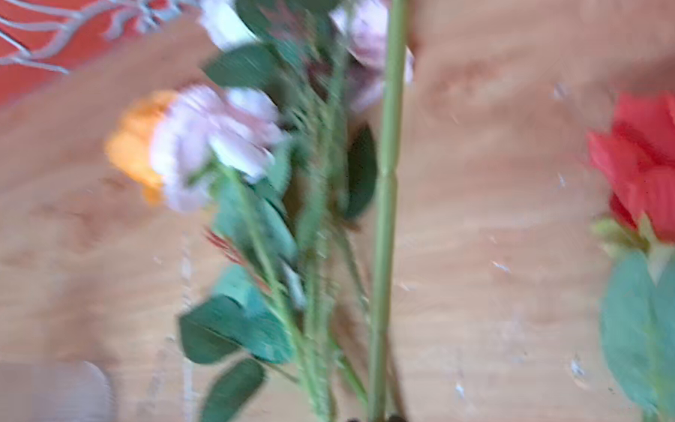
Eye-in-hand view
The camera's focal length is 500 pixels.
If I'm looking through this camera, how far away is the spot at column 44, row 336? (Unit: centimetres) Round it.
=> 41 cm
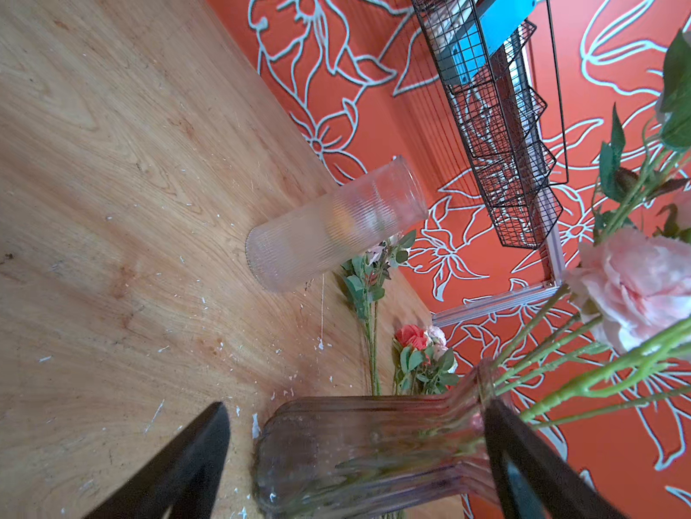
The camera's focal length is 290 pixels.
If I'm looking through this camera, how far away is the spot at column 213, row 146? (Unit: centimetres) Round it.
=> 35 cm
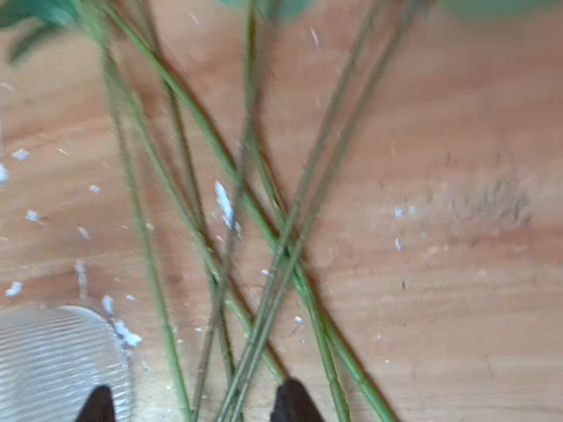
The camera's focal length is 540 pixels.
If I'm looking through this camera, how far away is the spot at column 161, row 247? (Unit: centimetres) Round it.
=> 32 cm
